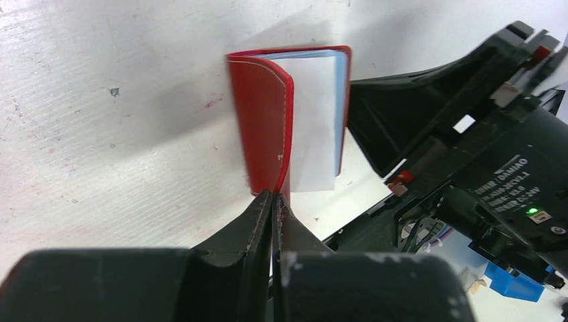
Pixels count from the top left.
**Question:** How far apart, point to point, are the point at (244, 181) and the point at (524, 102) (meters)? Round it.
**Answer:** approx. 0.17 meters

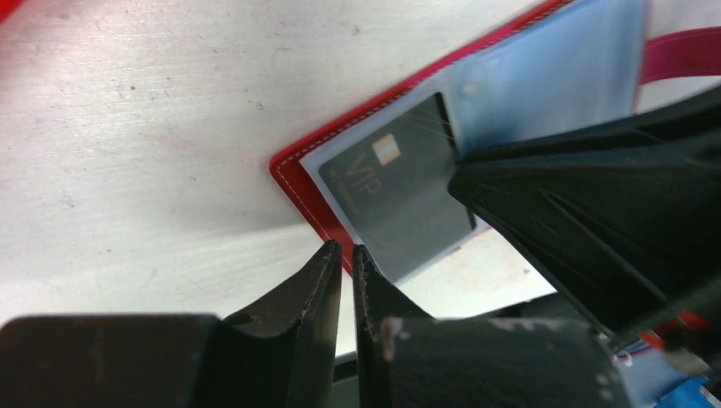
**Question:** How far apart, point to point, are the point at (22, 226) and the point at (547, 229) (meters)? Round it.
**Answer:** approx. 0.18 meters

